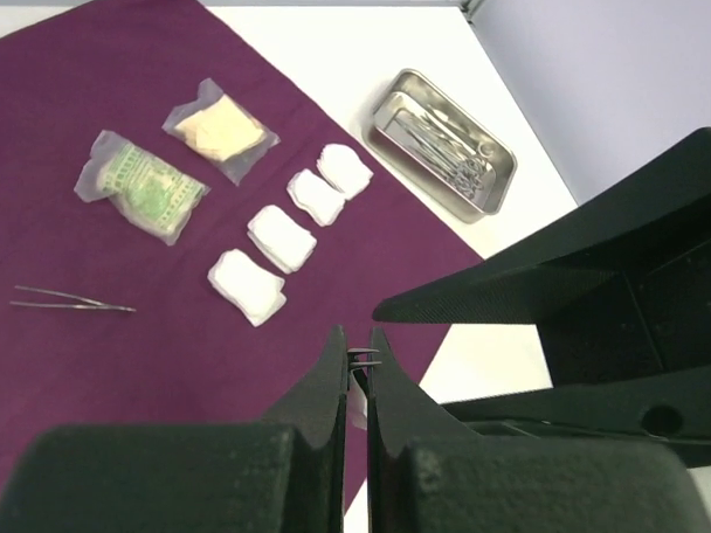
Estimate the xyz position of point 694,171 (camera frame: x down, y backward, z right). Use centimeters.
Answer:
(-2.7, -12.7, 9.7)

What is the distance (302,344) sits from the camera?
51.3 centimetres

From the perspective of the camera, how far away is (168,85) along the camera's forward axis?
558 millimetres

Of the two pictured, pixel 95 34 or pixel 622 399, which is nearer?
pixel 622 399

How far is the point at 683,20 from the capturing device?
2.266ft

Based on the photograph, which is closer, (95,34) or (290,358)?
(290,358)

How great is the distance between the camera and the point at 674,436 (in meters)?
0.112

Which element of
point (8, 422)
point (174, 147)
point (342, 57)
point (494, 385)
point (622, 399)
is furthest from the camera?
point (342, 57)

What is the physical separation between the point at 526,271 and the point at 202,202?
0.443 metres

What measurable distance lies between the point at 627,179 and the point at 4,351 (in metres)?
0.477

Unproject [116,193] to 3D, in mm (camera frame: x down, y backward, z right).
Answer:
(-75, -468, -245)

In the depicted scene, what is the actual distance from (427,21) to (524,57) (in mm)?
219

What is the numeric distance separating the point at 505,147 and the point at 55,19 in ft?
2.069

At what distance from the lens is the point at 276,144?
0.594 metres

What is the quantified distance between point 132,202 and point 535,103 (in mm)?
794

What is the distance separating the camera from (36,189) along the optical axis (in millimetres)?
453

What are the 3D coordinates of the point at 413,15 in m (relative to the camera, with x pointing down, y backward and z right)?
(-0.461, -0.836, 0.106)

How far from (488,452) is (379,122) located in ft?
2.305

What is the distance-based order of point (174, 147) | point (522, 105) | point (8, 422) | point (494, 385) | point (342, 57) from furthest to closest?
point (522, 105), point (342, 57), point (494, 385), point (174, 147), point (8, 422)

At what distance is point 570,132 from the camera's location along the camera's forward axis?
0.884 meters

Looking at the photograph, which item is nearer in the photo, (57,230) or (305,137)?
(57,230)

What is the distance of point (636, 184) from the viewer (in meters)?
0.140

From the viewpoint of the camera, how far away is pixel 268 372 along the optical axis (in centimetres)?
48.5
